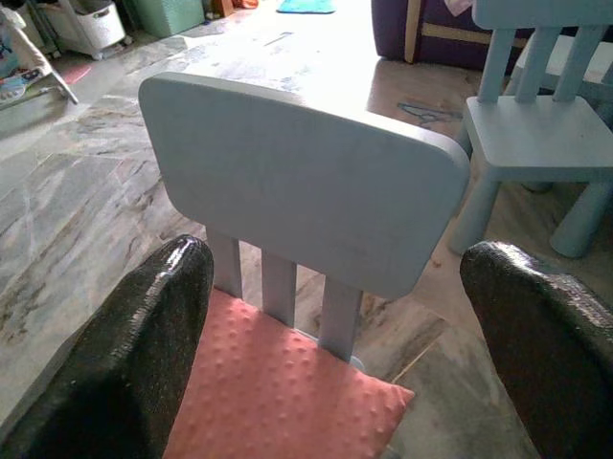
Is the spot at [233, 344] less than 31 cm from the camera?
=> no
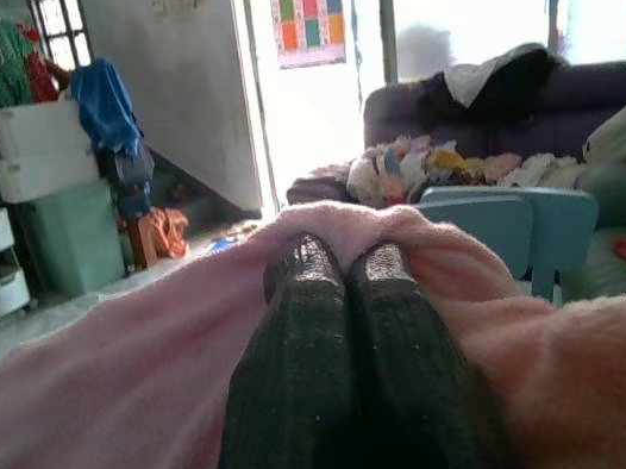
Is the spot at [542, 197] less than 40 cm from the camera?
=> no
